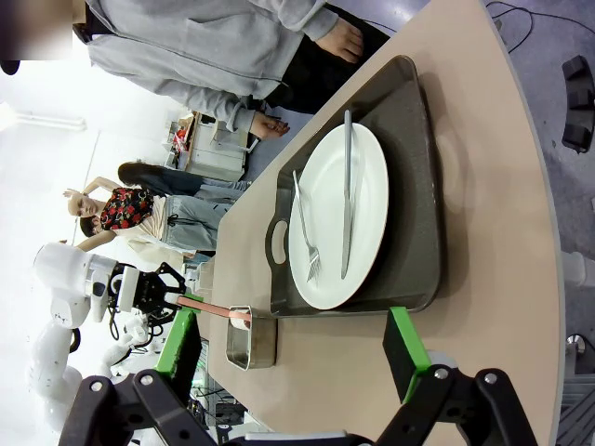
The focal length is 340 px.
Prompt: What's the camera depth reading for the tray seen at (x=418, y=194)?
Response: roughly 13.2in

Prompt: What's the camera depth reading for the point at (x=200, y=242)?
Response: roughly 77.6in

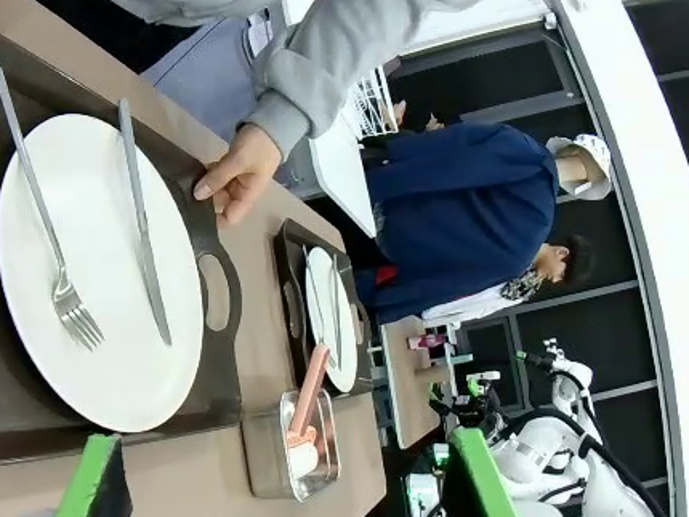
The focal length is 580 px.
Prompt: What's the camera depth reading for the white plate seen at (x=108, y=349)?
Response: roughly 16.3in

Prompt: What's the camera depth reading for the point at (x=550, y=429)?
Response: roughly 46.9in

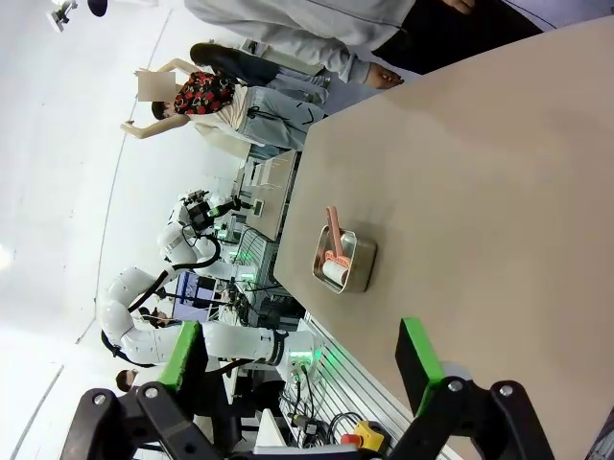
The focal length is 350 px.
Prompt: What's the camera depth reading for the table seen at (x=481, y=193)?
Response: roughly 17.9in

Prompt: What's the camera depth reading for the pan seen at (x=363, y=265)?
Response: roughly 26.4in

